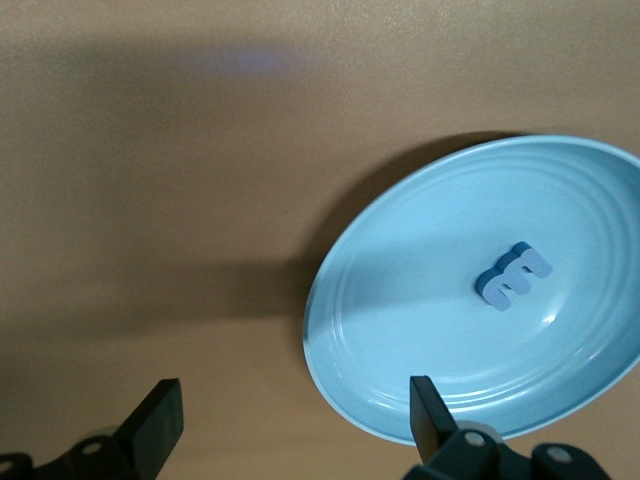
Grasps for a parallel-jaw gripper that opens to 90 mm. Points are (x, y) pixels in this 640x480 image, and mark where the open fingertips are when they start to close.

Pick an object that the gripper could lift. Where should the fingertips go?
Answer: [[484, 253], [534, 295]]

